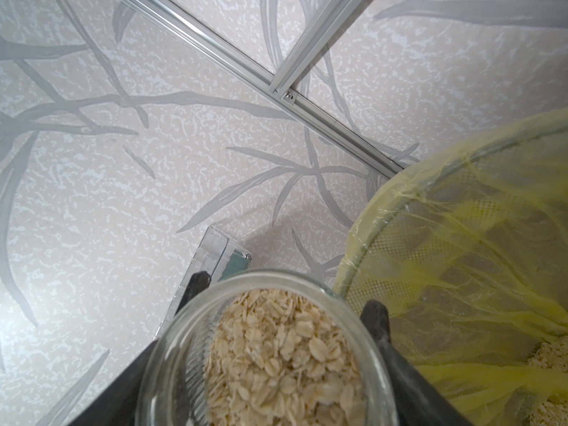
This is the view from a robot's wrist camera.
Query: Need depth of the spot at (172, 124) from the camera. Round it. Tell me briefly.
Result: About 0.45m from the camera.
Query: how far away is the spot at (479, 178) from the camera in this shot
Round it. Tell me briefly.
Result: 0.18m, roughly.
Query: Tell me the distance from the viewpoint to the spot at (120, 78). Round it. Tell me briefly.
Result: 0.42m or so.
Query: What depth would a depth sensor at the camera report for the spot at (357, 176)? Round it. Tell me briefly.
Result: Roughly 0.61m from the viewpoint.
